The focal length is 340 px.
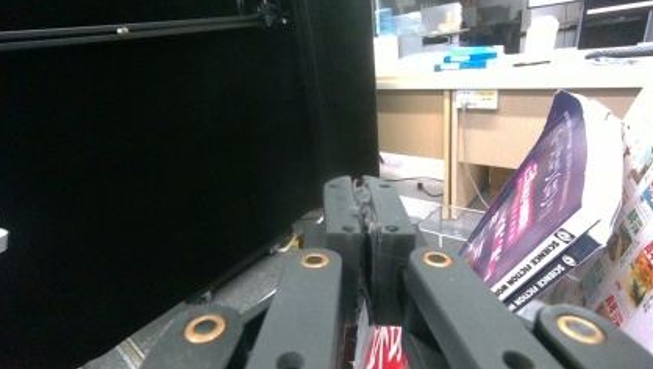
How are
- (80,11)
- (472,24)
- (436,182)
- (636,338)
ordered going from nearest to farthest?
(636,338) → (80,11) → (436,182) → (472,24)

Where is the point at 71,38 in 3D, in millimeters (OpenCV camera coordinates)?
(-649, -372, 854)

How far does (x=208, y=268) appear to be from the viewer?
1.36 m

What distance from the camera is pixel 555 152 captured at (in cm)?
22.2

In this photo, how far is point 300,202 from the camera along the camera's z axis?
1.64 meters

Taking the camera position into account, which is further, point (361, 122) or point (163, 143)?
point (361, 122)

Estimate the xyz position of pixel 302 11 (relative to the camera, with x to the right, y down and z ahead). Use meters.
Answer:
(-0.092, -0.660, 1.292)

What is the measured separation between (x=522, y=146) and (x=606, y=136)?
1400 millimetres

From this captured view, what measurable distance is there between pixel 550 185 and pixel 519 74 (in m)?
1.35

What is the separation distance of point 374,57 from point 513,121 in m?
0.64

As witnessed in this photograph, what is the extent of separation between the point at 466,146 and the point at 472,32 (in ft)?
12.42

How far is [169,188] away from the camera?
45.29 inches

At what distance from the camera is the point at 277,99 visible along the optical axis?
1.39 metres

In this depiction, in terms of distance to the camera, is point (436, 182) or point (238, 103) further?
point (436, 182)

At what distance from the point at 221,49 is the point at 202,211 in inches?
23.14

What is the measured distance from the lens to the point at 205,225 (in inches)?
51.05

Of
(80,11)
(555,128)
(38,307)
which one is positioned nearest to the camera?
(555,128)

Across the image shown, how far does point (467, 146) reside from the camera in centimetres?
157.8

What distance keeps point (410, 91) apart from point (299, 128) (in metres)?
0.57

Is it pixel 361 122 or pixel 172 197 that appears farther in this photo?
pixel 361 122

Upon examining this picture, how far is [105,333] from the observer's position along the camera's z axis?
1.11 metres

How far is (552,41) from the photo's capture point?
4.811ft

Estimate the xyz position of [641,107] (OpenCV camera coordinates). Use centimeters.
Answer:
(21.4, -5.3, 23.0)
